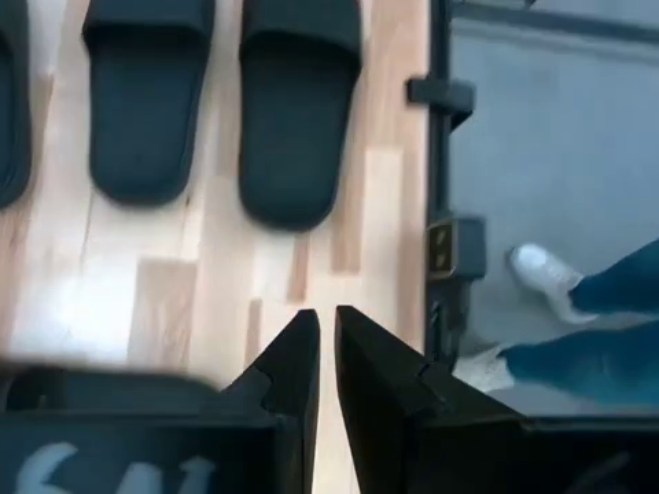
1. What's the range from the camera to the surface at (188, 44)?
33.2 cm.
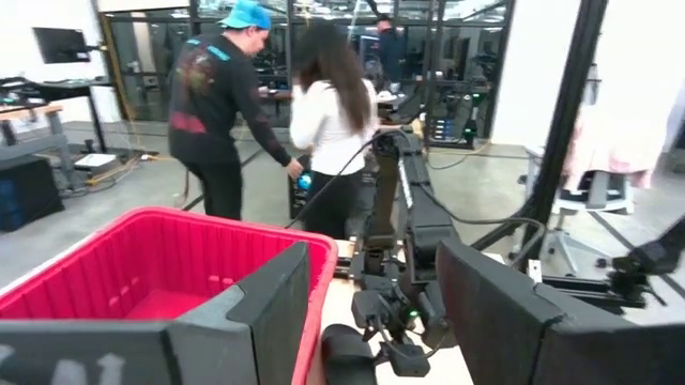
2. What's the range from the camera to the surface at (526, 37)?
465.3 cm.
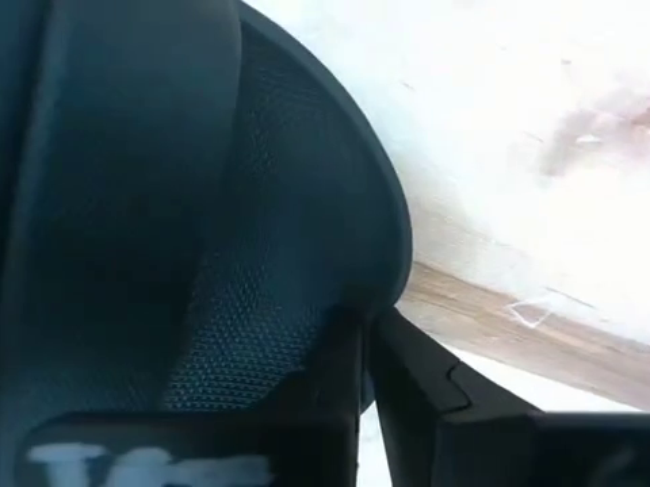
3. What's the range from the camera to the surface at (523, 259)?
11.4 cm.
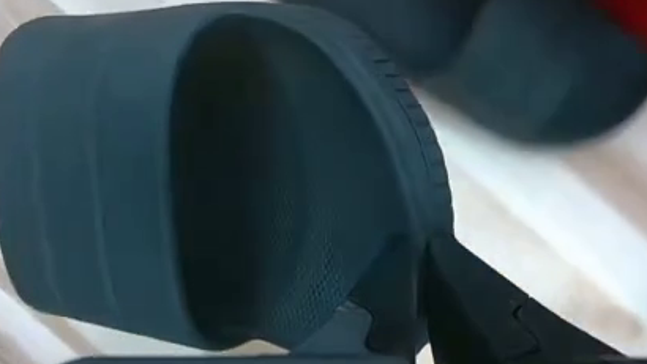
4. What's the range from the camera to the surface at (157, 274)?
13.2 cm.
